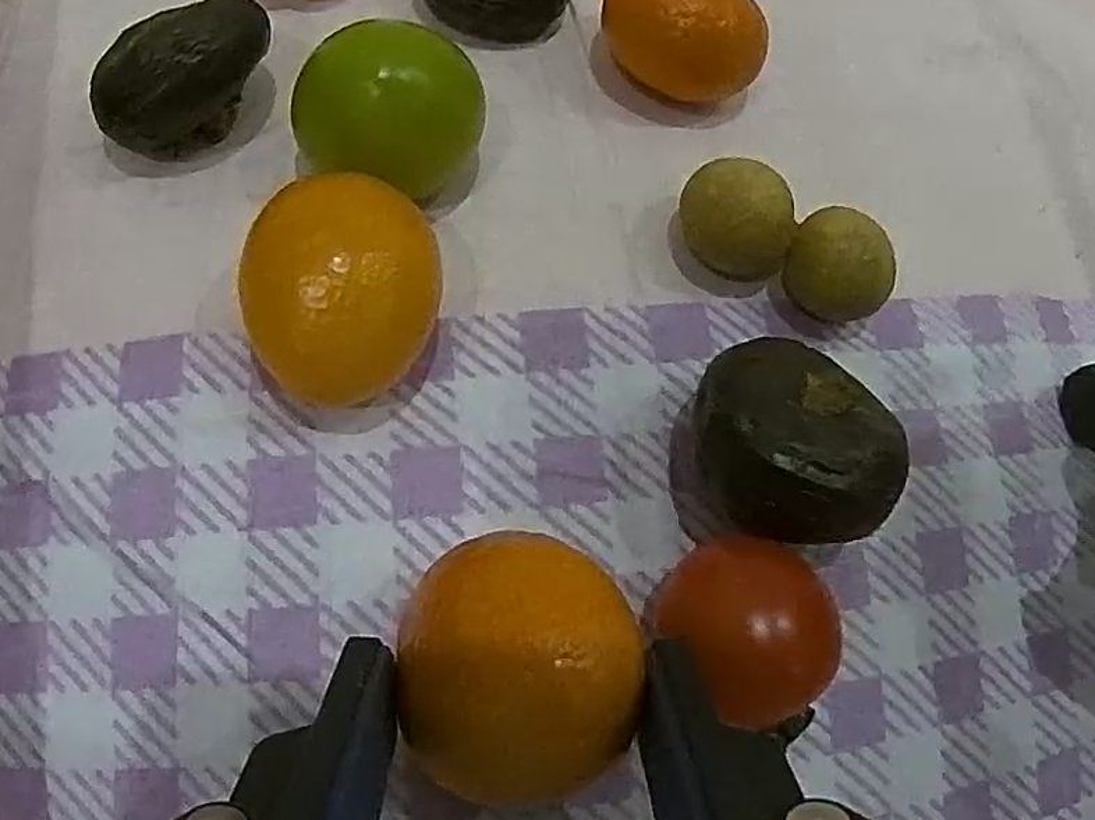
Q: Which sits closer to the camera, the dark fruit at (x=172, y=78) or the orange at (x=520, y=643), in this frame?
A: Comparing how far the dark fruit at (x=172, y=78) and the orange at (x=520, y=643) are from the camera, the nearer is the orange.
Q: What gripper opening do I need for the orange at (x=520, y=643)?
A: The orange at (x=520, y=643) measures 0.033 m across.
